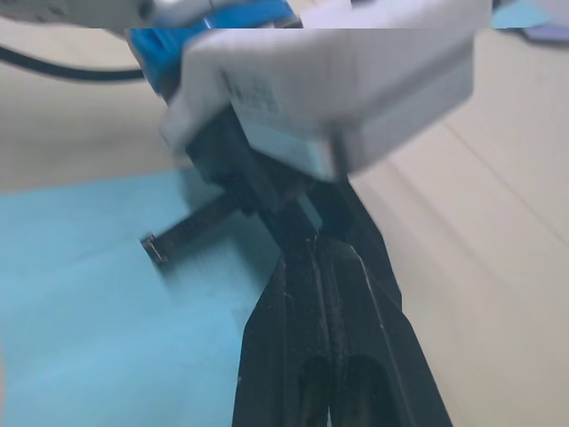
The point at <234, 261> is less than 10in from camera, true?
Yep.
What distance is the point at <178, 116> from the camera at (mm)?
101mm.
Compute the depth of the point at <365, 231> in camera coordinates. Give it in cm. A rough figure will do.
12cm.
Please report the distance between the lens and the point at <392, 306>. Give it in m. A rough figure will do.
0.07m.
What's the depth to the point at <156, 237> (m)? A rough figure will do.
0.12m.
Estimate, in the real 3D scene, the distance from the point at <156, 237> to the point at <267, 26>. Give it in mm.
76mm.
